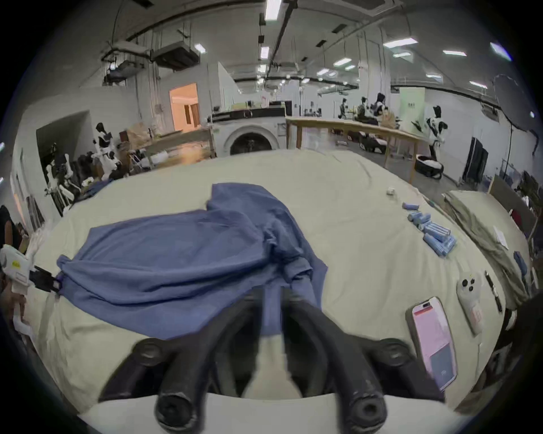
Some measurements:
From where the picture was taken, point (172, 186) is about 0.54 metres away.
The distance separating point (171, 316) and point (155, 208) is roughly 0.36 metres.
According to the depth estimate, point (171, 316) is 0.17 metres from the camera.
